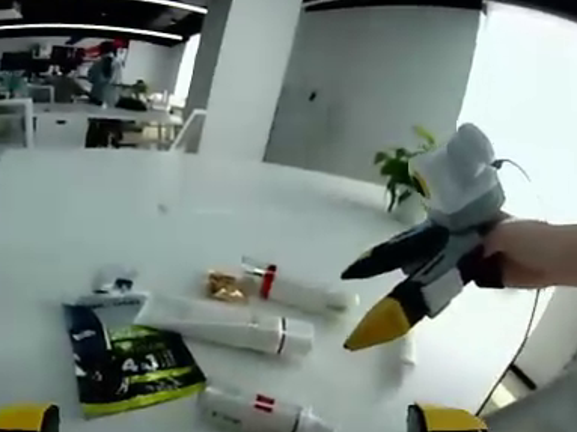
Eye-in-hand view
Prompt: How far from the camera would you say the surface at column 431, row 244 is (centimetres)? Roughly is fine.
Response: 28 centimetres from the camera.

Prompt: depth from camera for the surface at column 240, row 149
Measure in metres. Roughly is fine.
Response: Around 3.18 metres.

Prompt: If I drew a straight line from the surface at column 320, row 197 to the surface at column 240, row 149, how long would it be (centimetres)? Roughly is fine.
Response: Just about 228 centimetres.

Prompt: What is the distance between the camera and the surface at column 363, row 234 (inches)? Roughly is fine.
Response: Its depth is about 33 inches.

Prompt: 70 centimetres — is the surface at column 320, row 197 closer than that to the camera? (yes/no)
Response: no

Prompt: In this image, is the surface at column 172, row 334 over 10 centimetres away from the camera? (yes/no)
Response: yes

